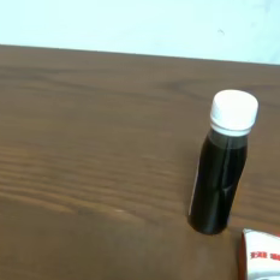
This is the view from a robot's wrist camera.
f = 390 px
ok so the desk at 13,186 and pixel 72,277, which one is further away from the camera in this shot
Answer in JSON. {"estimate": "desk at 13,186"}
Report the depth value at pixel 78,75. In centimeters, please. Answer in JSON. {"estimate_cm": 54.8}
Say the depth of pixel 67,121. In centimeters, please. Answer in JSON. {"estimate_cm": 44.7}
Report the depth value at pixel 206,249. In centimeters, please. Answer in JSON. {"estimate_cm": 30.7}
Which of these is closer to the viewer: pixel 75,201 or pixel 273,62? Answer in JSON. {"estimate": "pixel 75,201"}
I'd like to know the distance between the desk at 13,186 and pixel 78,75. In centimeters, please. Answer in JSON. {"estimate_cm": 23.8}
How far does pixel 78,52 lie from the point of view of this shot, in centimeters? Answer in JSON. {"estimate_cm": 61.0}
Please compute the straight-line distance between pixel 206,249 and pixel 273,62. In centimeters, please. Answer in JSON. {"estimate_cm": 37.3}
